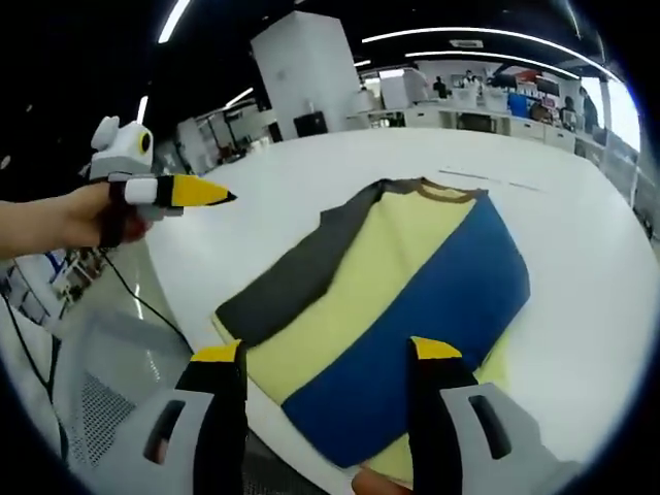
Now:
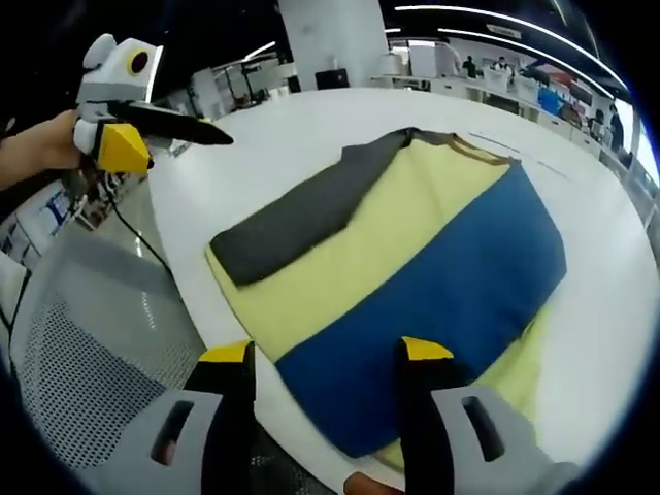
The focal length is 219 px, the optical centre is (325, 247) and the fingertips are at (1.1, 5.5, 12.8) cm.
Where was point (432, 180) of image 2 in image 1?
[401, 234]
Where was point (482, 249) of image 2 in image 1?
[449, 290]
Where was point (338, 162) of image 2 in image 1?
[317, 228]
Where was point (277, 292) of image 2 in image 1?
[278, 350]
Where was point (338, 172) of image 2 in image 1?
[318, 238]
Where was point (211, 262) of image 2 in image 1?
[219, 329]
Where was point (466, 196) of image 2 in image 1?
[435, 241]
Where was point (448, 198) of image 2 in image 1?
[415, 249]
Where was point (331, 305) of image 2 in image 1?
[323, 354]
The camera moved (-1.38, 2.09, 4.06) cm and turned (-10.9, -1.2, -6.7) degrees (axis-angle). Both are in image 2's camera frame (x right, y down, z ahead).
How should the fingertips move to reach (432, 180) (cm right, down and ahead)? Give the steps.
Match in image 1: (401, 234)
Lens distortion: too large to triangulate
Estimated depth ≈ 22.9 cm
Right of the camera ≈ 12.7 cm
Down from the camera ≈ -8.0 cm
Offset = (right, down, depth) - fingertips = (12.7, -8.0, 22.9) - (1.1, 5.5, 12.8) = (11.6, -13.5, 10.1) cm
Would closing now pinch that exact spot? no
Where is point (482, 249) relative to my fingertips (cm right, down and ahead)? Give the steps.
Match in image 1: (449, 290)
Lens distortion: too large to triangulate
Estimated depth ≈ 15.2 cm
Right of the camera ≈ 13.3 cm
Down from the camera ≈ 0.1 cm
Offset = (right, down, depth) - fingertips = (13.3, 0.1, 15.2) - (1.1, 5.5, 12.8) = (12.2, -5.4, 2.4) cm
Would closing now pinch that exact spot? no
